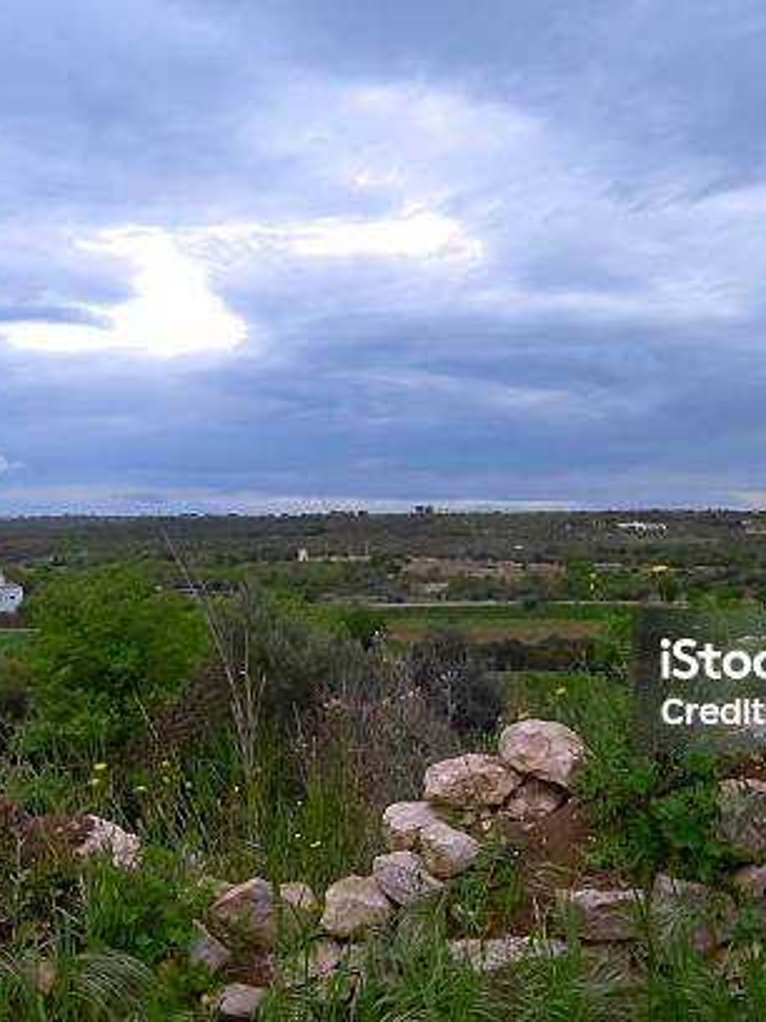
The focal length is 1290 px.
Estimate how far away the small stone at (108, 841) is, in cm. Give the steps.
Edge pixels: (81, 840), (140, 856)
Physical span ≈ 21.8 cm
Span in the image = √((140 − 81)² + (856 − 840)²) = 61 px
Depth = focal length × physical span / span in the image = 1290 × 21.8 / 61 = 461.0 cm
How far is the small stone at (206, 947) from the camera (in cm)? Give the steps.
Edge pixels: (190, 933), (227, 968)
Physical span ≈ 17.1 cm
Span in the image = √((227 − 190)² + (968 − 933)²) = 51 px
Depth = focal length × physical span / span in the image = 1290 × 17.1 / 51 = 432.5 cm
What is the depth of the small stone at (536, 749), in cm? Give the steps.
Edge pixels: (499, 734), (582, 762)
Physical span ≈ 33.2 cm
Span in the image = √((582 − 499)² + (762 − 734)²) = 88 px
Depth = focal length × physical span / span in the image = 1290 × 33.2 / 88 = 486.7 cm
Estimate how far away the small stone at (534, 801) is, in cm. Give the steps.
Edge pixels: (507, 801), (565, 801)
Physical span ≈ 22.1 cm
Span in the image = 565 − 507 = 58 px
Depth = focal length × physical span / span in the image = 1290 × 22.1 / 58 = 491.5 cm
